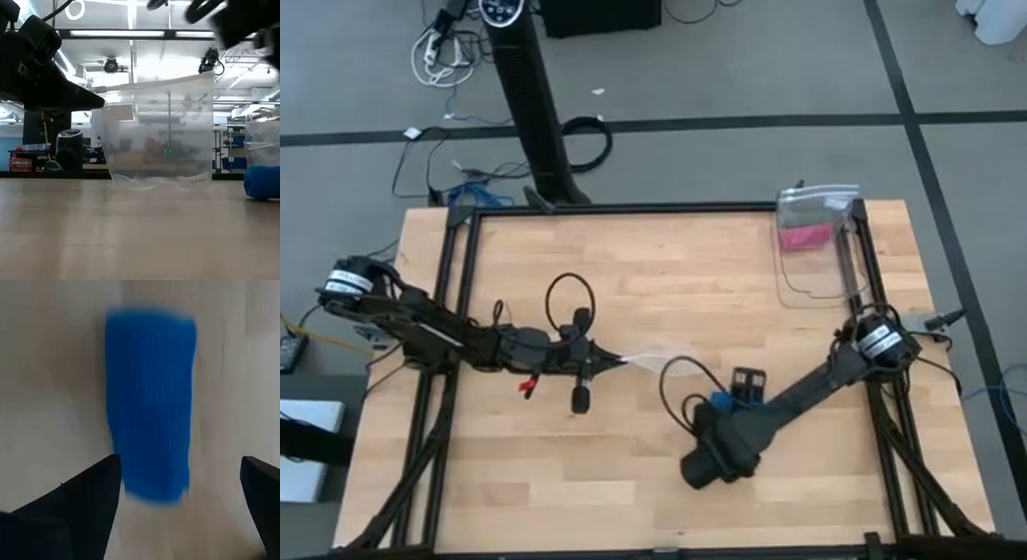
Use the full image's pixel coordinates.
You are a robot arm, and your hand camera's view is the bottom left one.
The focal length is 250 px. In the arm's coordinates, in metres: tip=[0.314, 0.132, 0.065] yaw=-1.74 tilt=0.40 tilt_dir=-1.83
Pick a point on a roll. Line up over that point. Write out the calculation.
Roll: at (149, 403)
Spot straight below the gripper: (150, 430)
Gap right in the image ≈ 0.000 m
Gap up in the image ≈ 0.015 m
Image right, in the arm's axes = (cos(yaw), sin(yaw)) = (cos(-1.74), sin(-1.74)) = (-0.168, -0.986)
Image up, in the arm's axes = (-sin(yaw), cos(yaw)) = (0.986, -0.168)
Move = gap right × image right + gap up × image up = 0.000 × (-0.168, -0.986) + 0.015 × (0.986, -0.168) = (0.015, -0.003) m
Goal = tip + move = (0.314, 0.132) + (0.015, -0.003) = (0.329, 0.129) m
Length of the move = √(0.015² + (-0.003)²) = 0.015 m
Lined up before the move (within 0.02 m)? 0.015 < 0.02, so yes
